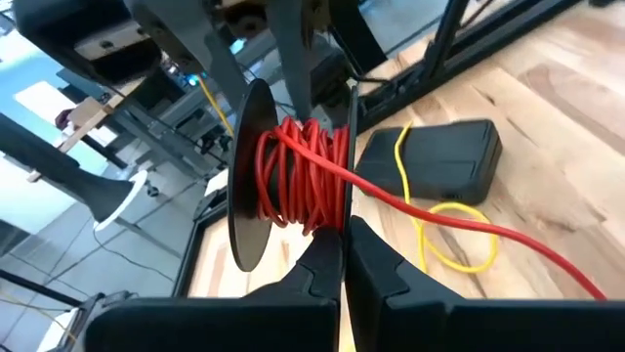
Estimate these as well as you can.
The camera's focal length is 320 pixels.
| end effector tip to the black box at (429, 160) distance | 26.6 cm |
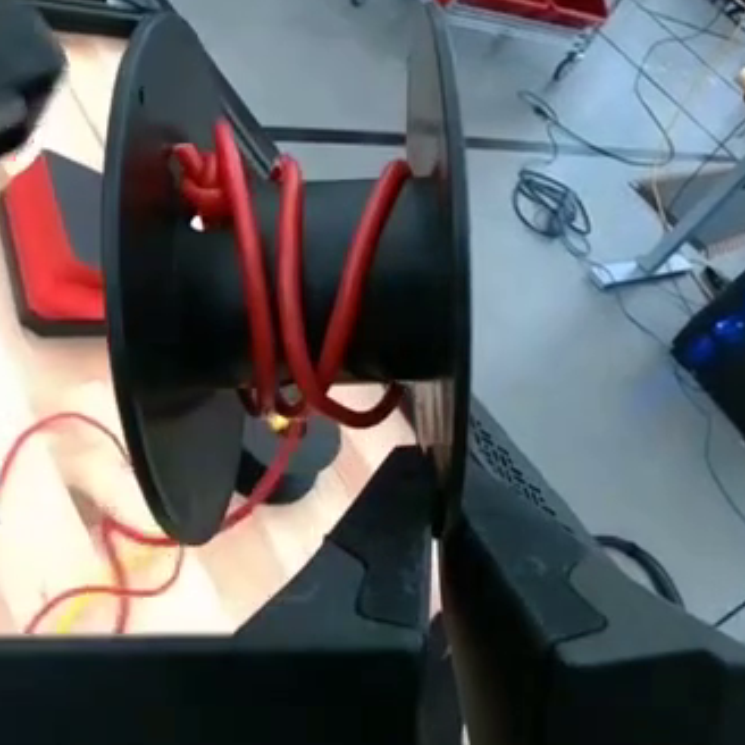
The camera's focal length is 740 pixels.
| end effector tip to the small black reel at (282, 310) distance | 3.4 cm |
